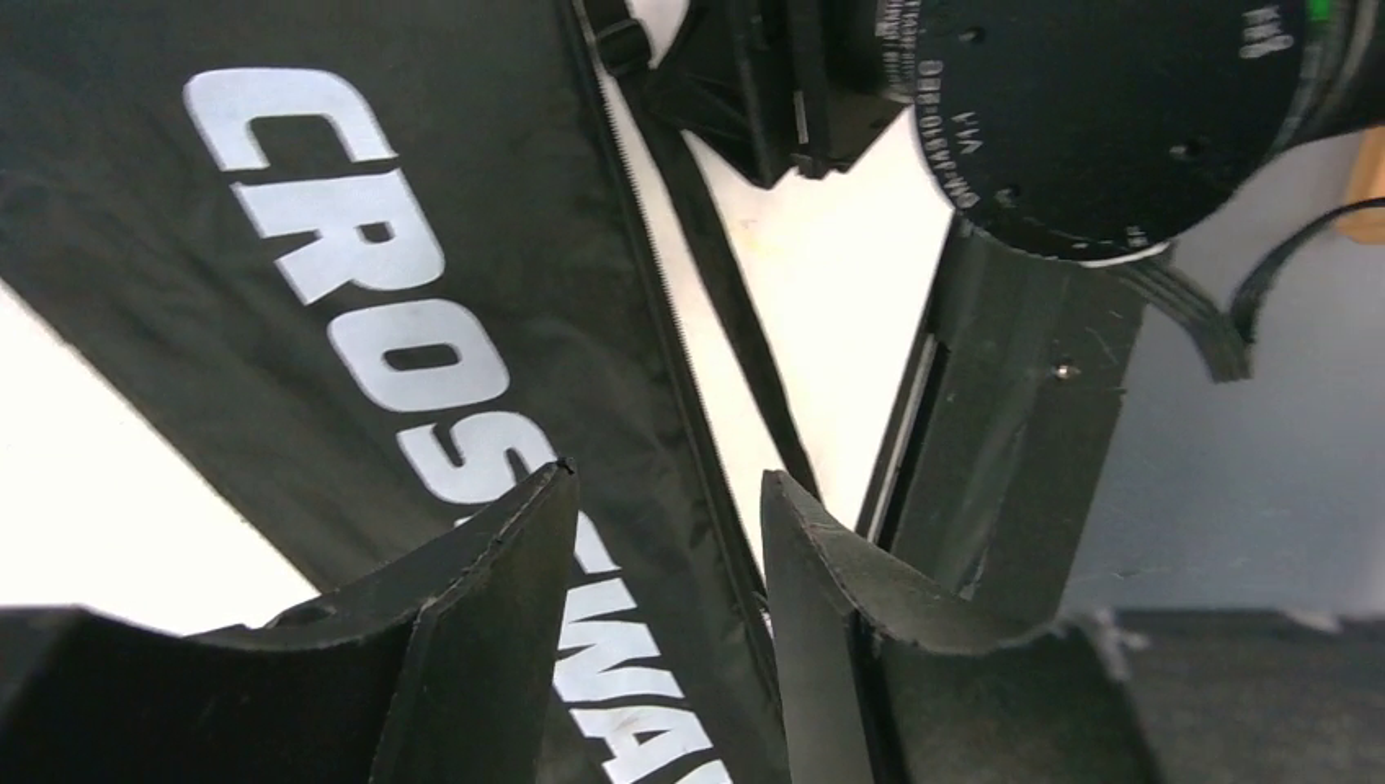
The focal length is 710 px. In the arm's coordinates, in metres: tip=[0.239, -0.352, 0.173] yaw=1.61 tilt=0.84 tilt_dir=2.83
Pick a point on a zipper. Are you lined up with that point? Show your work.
Zipper: at (747, 583)
Where the gripper would land if lowered straight down: (554, 408)
Error right in the picture ≈ 0.085 m
Error up in the picture ≈ -0.082 m
Picture right, in the arm's axes = (cos(yaw), sin(yaw)) = (cos(1.61), sin(1.61)) = (-0.039, 0.999)
Picture up, in the arm's axes = (-sin(yaw), cos(yaw)) = (-0.999, -0.039)
Move = error right · picture right + error up · picture up = 0.085 · (-0.039, 0.999) + (-0.082) · (-0.999, -0.039) = (0.079, 0.088) m
New position = tip + move = (0.239, -0.352) + (0.079, 0.088) = (0.318, -0.264) m
Distance to move = √(0.079² + 0.088²) = 0.118 m
Lined up (within 0.02 m)? 0.118 ≥ 0.02, so no
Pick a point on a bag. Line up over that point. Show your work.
Bag: at (324, 240)
Where the gripper would land if lowered straight down: (554, 408)
Error right in the picture ≈ -0.078 m
Error up in the picture ≈ 0.060 m
Picture right, in the arm's axes = (cos(yaw), sin(yaw)) = (cos(1.61), sin(1.61)) = (-0.039, 0.999)
Picture up, in the arm's axes = (-sin(yaw), cos(yaw)) = (-0.999, -0.039)
Move = error right · picture right + error up · picture up = -0.078 · (-0.039, 0.999) + 0.060 · (-0.999, -0.039) = (-0.057, -0.080) m
New position = tip + move = (0.239, -0.352) + (-0.057, -0.080) = (0.182, -0.432) m
Distance to move = √((-0.057)² + (-0.080)²) = 0.098 m
Lined up to begin with (within 0.02 m)? 0.098 ≥ 0.02, so no
